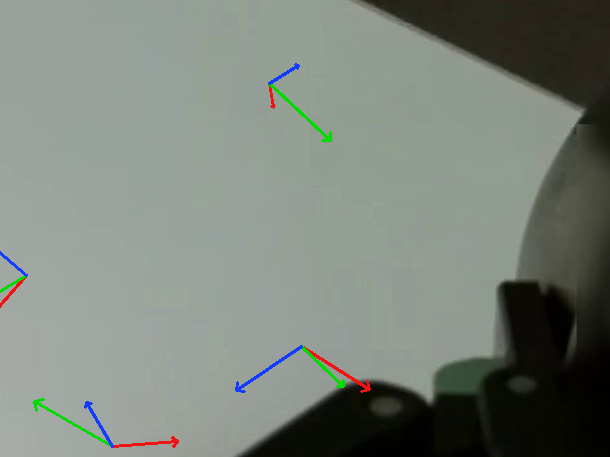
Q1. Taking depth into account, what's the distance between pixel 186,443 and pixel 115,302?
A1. 5.6 cm.

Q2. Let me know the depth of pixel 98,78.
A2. 31.1 cm.

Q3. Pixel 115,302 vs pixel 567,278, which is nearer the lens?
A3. Pixel 567,278.

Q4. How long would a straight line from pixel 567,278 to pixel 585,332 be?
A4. 1.1 cm.

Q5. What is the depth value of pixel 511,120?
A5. 34.7 cm.

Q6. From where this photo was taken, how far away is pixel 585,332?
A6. 13.8 cm.

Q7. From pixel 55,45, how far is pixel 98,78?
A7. 1.6 cm.

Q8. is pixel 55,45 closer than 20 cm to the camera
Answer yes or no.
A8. No.

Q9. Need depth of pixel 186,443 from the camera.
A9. 32.9 cm.

